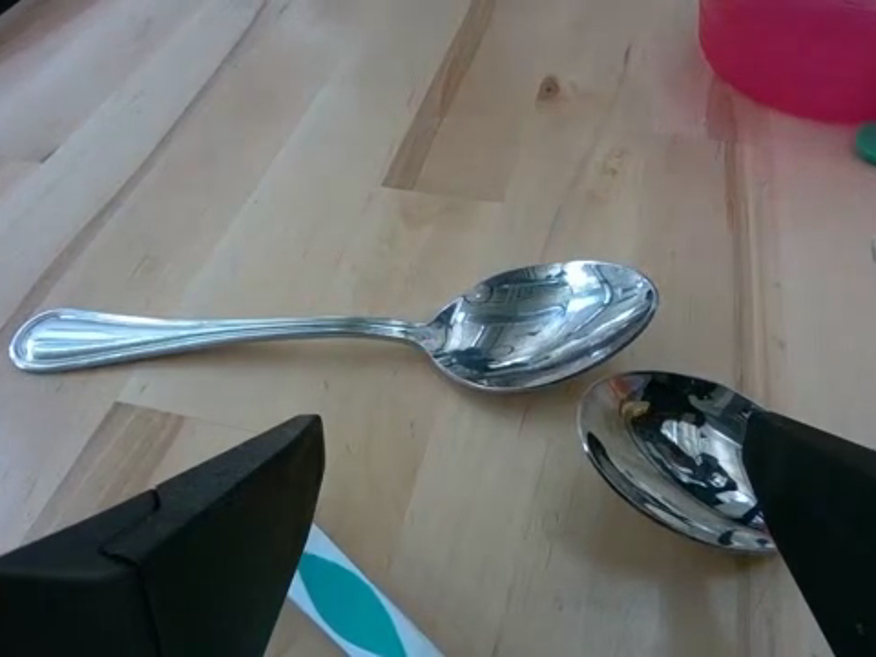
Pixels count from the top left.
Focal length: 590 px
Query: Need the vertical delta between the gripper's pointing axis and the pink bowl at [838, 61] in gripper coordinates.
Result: up: 7.4 cm
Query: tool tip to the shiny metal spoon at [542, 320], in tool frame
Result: right: 0.6 cm, up: 0.7 cm and forward: 4.8 cm
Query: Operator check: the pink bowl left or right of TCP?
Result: right
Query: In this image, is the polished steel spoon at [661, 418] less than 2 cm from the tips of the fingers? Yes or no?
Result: no
